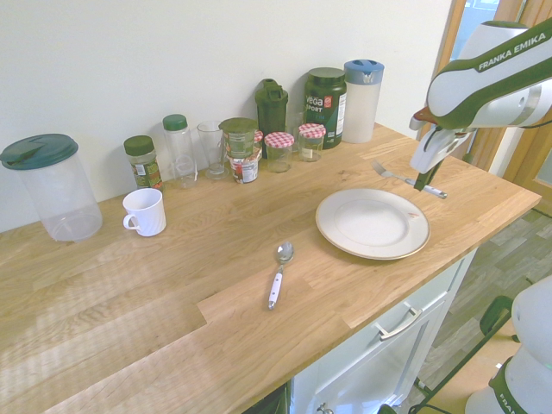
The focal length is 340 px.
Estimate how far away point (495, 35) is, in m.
0.528
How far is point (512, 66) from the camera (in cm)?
41.5
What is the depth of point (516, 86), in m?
0.418
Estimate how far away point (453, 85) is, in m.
0.491
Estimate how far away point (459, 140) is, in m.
0.704
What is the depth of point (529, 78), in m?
0.402
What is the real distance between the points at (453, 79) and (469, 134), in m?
0.293
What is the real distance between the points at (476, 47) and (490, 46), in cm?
2.0
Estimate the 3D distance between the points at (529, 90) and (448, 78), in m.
0.114
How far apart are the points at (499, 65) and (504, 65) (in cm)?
0.7
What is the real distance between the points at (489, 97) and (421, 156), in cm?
20.0
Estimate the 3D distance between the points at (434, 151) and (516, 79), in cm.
22.0
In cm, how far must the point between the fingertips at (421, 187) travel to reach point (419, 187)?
1.4
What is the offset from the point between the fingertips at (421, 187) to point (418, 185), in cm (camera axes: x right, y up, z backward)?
-1.1, 0.3, 1.2
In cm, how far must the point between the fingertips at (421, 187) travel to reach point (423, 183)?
3.0
